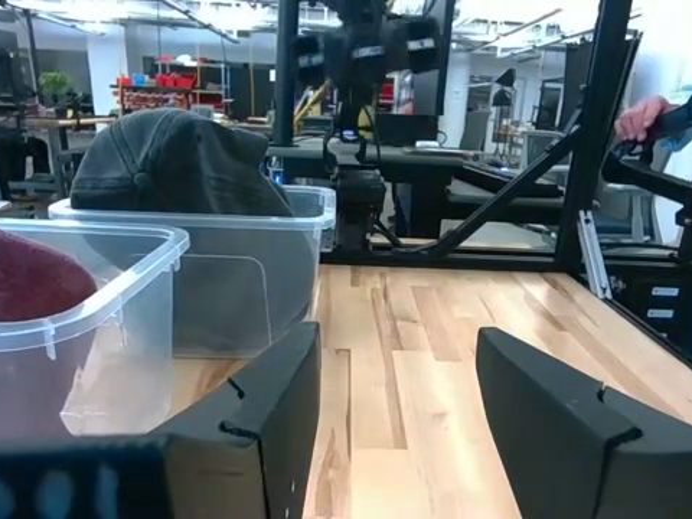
Which is nearer to us in this shot, the spot at (244, 185) or the spot at (287, 486)?
(A) the spot at (244, 185) (B) the spot at (287, 486)
(B) the spot at (287, 486)
Find out if the spot at (537, 384) is farther than 40 mm from the camera
(A) No (B) Yes
(B) Yes
does the spot at (276, 327) exceed 200 mm in distance from the camera
(A) No (B) Yes
(B) Yes
How far does the camera sit from the spot at (300, 414)?
(A) 142 mm (B) 80 mm (C) 250 mm (D) 443 mm
(B) 80 mm
Estimate depth: the spot at (611, 433).
(A) 60 mm (B) 34 mm (C) 20 mm (D) 104 mm
(A) 60 mm
Estimate how far from the lens the spot at (567, 384) is.
(A) 7 mm (B) 34 mm (C) 16 mm (D) 74 mm
(D) 74 mm
